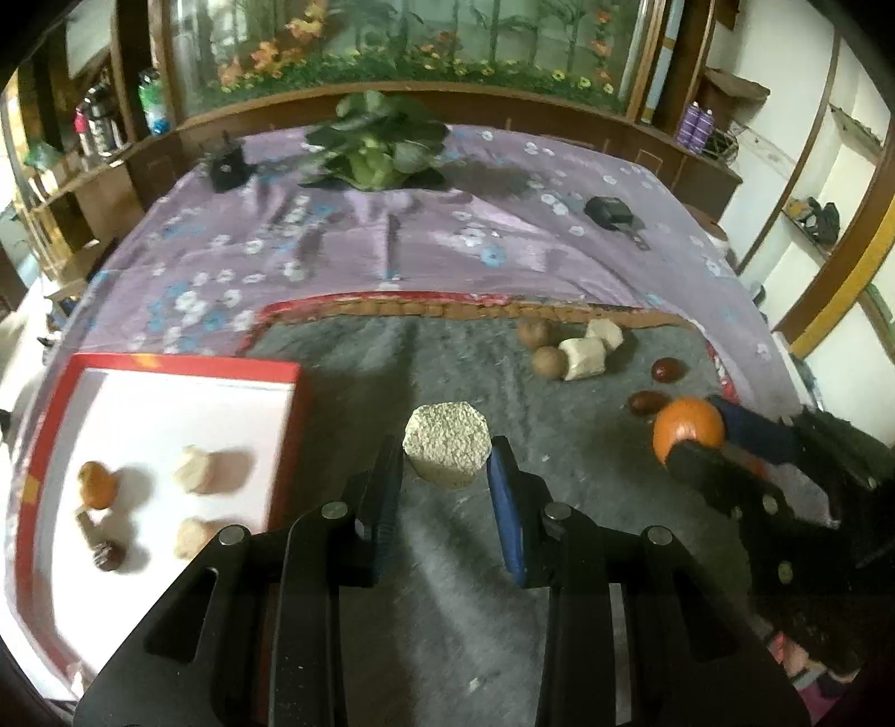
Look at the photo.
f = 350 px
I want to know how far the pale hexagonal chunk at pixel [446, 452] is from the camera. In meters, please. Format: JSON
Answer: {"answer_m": 0.11}
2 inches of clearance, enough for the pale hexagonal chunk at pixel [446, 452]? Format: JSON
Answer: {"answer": true}
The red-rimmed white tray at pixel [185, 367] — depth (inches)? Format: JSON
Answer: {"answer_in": 7}
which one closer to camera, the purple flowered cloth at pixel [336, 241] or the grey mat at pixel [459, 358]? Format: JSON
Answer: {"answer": "grey mat"}
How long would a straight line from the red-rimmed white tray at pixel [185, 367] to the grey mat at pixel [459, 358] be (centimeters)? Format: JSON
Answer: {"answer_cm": 19}
